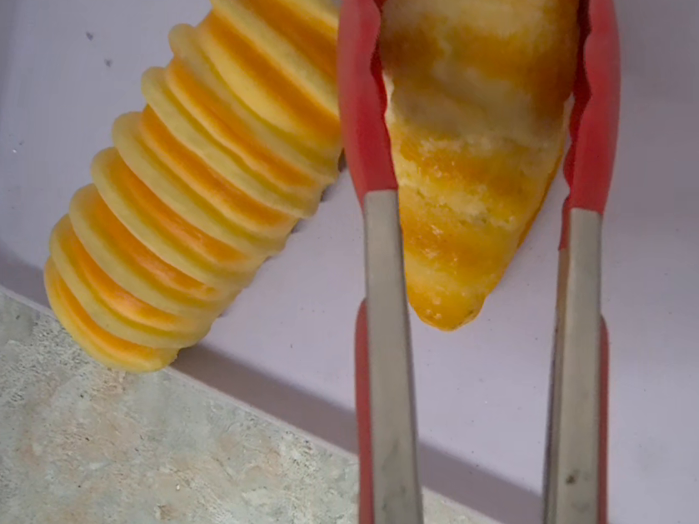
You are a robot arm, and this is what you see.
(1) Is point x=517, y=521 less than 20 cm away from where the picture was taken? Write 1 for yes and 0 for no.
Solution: 1
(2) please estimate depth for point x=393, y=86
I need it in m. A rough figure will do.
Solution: 0.15 m
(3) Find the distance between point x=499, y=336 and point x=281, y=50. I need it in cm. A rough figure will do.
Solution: 11 cm
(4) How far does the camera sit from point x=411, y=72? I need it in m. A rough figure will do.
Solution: 0.15 m
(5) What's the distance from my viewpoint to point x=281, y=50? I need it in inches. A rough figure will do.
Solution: 7 in
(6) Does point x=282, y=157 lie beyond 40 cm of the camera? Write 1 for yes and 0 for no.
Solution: 0
